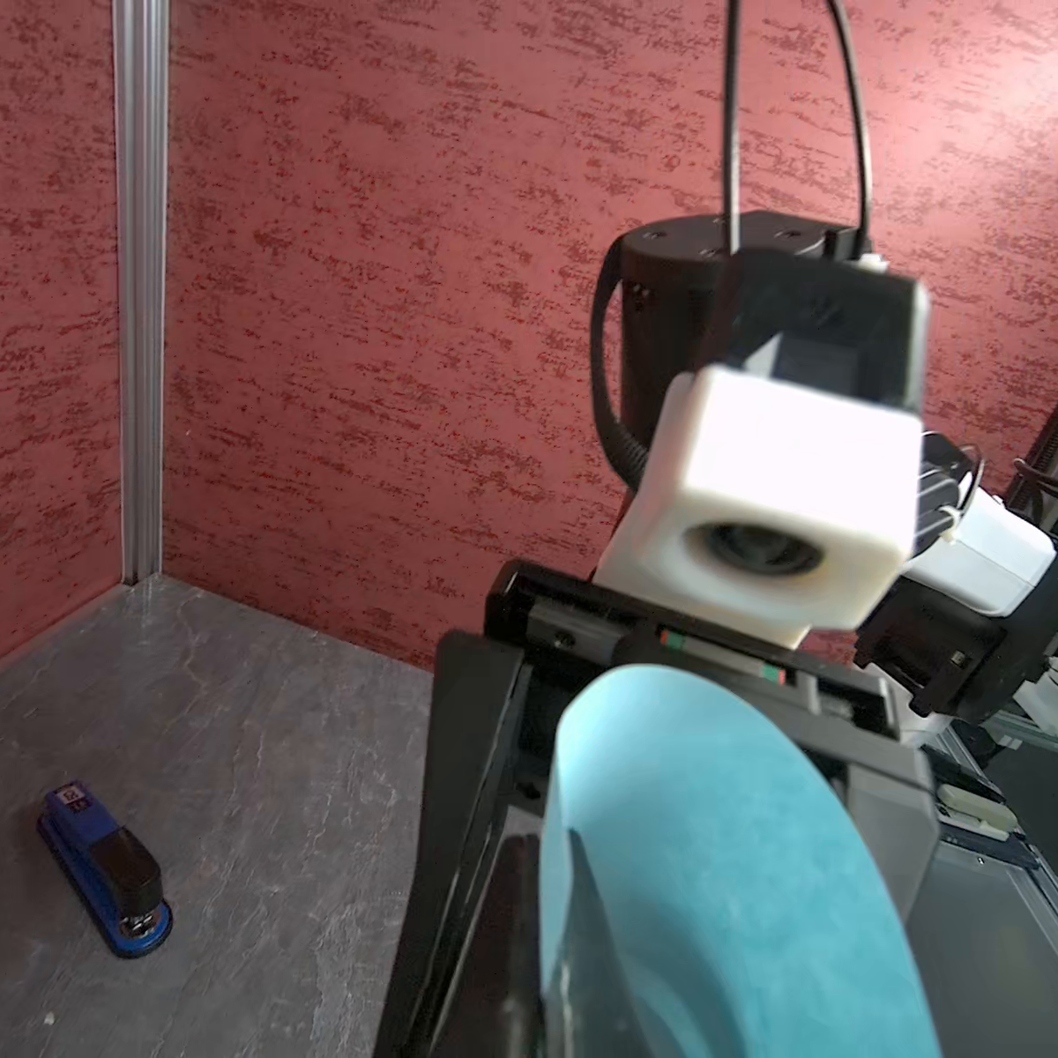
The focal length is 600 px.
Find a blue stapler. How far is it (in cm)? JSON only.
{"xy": [108, 865], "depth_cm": 45.0}
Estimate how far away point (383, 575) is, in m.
0.806
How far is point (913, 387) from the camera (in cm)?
8.1
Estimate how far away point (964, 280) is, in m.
0.599
